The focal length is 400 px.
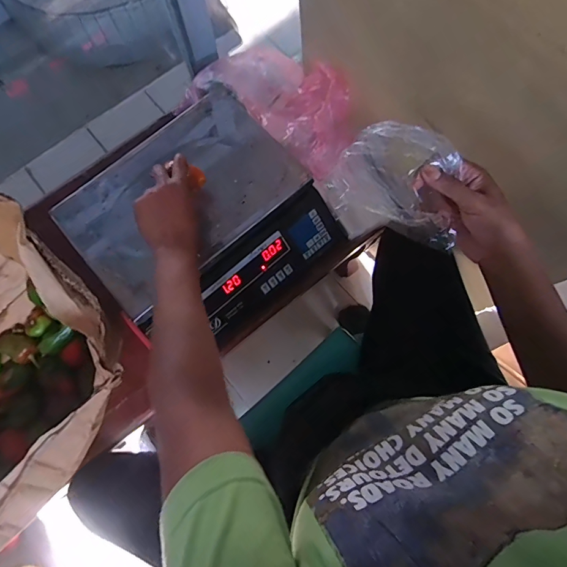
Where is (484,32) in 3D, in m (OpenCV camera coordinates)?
(0.189, -0.236, 0.374)

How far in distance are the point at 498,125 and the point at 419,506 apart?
0.395 metres

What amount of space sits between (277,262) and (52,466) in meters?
0.394

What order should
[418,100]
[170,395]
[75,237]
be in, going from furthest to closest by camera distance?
[75,237] → [418,100] → [170,395]

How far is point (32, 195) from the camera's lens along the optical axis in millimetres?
1131

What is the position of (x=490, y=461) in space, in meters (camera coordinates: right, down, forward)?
(0.141, 0.121, 0.270)

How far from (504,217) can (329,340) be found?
0.374 m

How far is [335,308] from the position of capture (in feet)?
3.611

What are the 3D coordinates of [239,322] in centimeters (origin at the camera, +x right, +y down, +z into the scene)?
(-7.0, 6.3, 63.6)

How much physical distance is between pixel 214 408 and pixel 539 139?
413 millimetres

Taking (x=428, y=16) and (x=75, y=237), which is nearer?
(x=428, y=16)

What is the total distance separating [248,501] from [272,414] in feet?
1.002

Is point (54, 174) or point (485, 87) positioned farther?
point (54, 174)

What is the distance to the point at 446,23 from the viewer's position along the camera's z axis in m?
0.400

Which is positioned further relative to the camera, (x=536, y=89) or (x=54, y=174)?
(x=54, y=174)

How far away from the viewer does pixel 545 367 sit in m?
0.419

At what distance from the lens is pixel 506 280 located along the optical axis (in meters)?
0.404

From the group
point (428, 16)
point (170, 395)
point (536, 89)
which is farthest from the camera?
point (428, 16)

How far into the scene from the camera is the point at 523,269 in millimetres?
392

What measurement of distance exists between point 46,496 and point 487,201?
0.564 meters

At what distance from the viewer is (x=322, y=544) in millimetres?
247

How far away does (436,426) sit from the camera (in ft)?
1.013

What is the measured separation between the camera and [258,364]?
1.058m
